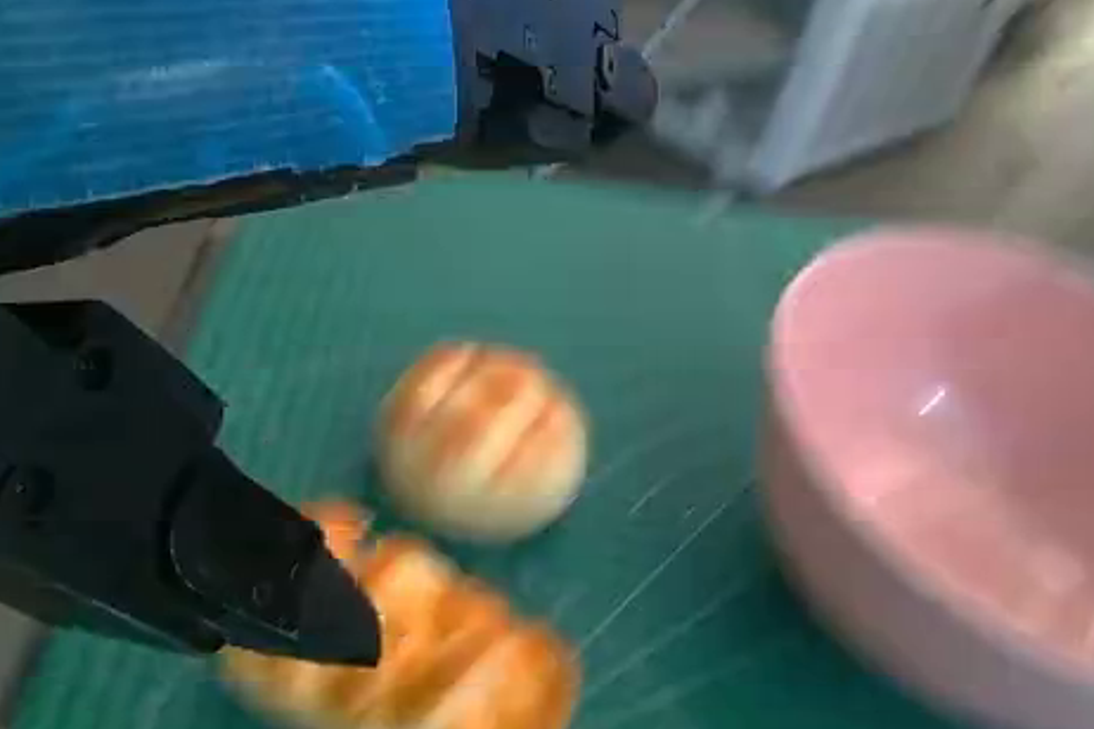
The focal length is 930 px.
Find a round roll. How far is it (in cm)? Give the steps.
Position in the image: (477, 439)
Edges: (375, 441), (588, 441)
Size in the image = 588 - 375 = 213 px
Physical size ≈ 7.8 cm
Distance from the camera = focal length * physical size / size in the image = 930 * 7.8 / 213 = 34.1 cm
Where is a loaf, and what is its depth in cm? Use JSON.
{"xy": [427, 675], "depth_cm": 25.3}
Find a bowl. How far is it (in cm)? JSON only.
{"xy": [1005, 472], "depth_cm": 38.8}
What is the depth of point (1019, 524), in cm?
37.7
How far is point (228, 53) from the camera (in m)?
0.063
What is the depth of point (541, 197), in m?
0.520
